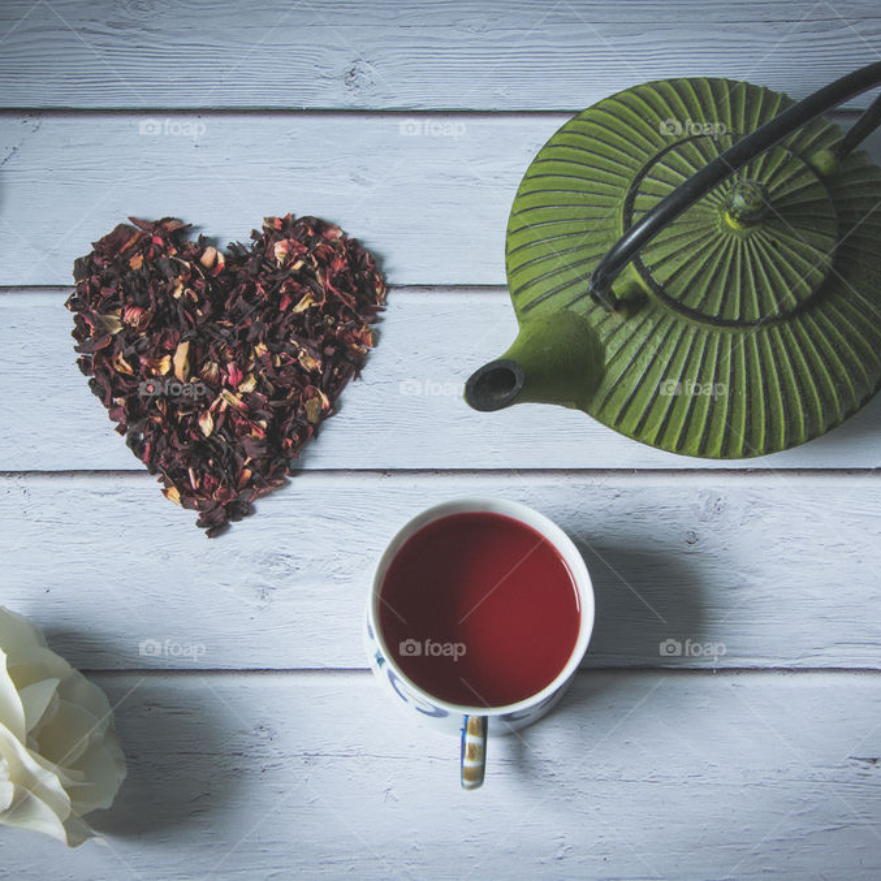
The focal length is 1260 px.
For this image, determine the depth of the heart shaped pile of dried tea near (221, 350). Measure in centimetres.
47.7 cm
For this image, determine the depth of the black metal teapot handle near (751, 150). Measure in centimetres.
36.2 cm
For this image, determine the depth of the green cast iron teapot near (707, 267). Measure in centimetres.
40.0 cm
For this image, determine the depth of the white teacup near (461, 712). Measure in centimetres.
41.8 cm
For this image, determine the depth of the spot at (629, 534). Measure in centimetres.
48.4 cm
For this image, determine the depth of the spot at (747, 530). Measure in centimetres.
48.5 cm
